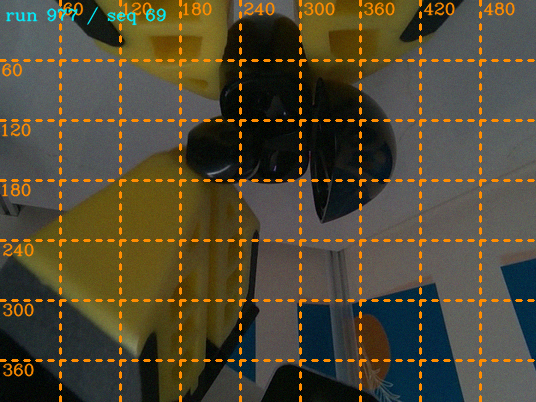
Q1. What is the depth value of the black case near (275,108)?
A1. 81 mm, roughly.

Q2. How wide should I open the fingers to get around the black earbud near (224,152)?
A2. roughly 17 mm

